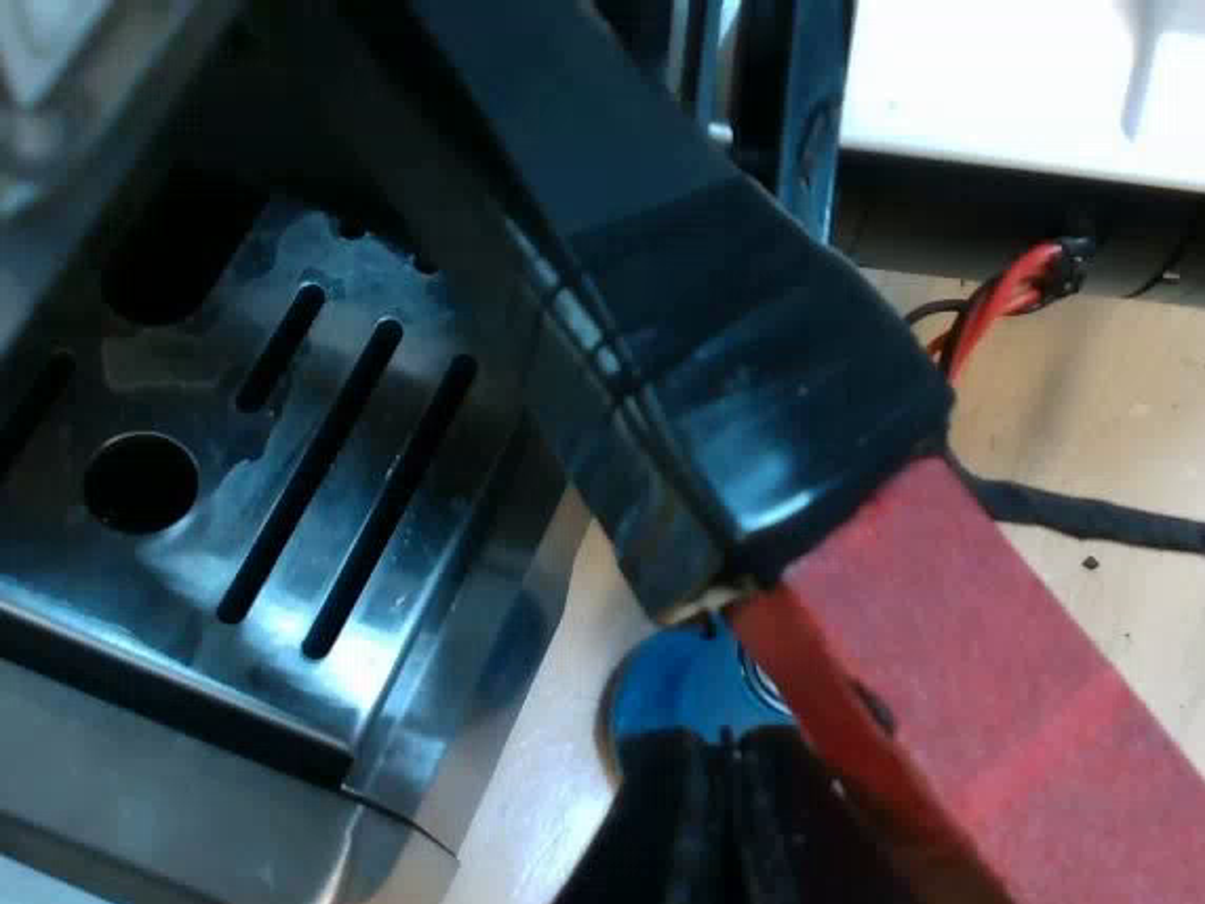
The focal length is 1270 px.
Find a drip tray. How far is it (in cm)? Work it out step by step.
Position in the image: (245, 485)
Opposite edges: (138, 709), (333, 222)
Apparent size = √((333 − 138)² + (709 − 222)²) = 525 px
Actual size ≈ 10.0 cm
Depth = focal length × actual size / apparent size = 1270 × 10.0 / 525 = 24.2 cm
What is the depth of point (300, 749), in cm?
21.9
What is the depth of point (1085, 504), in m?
0.337
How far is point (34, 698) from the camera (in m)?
0.214
